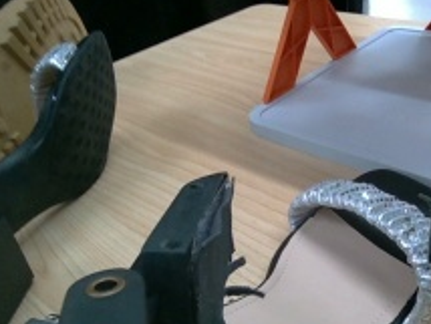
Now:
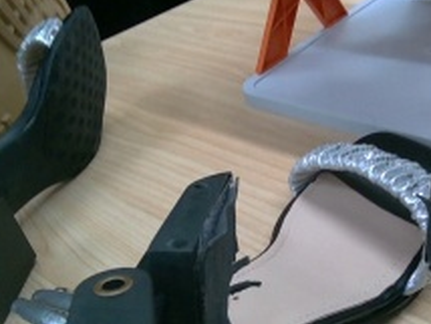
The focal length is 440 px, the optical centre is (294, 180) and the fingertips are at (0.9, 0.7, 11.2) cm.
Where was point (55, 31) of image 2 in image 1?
[69, 55]
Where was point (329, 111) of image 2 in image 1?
[333, 144]
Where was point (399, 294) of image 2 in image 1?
out of view
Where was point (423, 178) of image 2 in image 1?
[420, 222]
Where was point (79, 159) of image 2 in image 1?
[83, 181]
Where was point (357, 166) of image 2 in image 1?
[355, 205]
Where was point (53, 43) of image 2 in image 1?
[66, 67]
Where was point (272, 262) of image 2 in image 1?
[268, 297]
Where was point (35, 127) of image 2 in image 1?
[42, 148]
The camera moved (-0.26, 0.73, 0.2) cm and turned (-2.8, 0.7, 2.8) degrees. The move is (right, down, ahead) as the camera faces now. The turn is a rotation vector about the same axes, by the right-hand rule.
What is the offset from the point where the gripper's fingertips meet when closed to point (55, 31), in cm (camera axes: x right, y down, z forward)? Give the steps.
In image 1: (69, 55)
Lens distortion: small, but the shift is too small to rely on once the turn is undone
Depth by eye ≈ 29.2 cm
Right of the camera ≈ -16.1 cm
Down from the camera ≈ -10.0 cm
From the fingertips = (right, down, depth) − fingertips = (-16.1, -10.0, 29.2) − (0.9, 0.7, 11.2) = (-17.0, -10.7, 18.0) cm
Would the fingertips close on that exact spot? no
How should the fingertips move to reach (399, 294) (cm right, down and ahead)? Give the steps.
In image 1: out of view, so can't triangulate
Depth by eye ≈ 19.0 cm
Right of the camera = (x − centre x) × depth / focal length = (399 − 294) × 19.0 / 440 = 4.5 cm
Down from the camera = (y − centre y) × depth / focal length = (294 − 180) × 19.0 / 440 = 4.9 cm
From the fingertips = (right, down, depth) − fingertips = (4.5, 4.9, 19.0) − (0.9, 0.7, 11.2) = (3.6, 4.2, 7.8) cm
Would the fingertips close on that exact spot? no
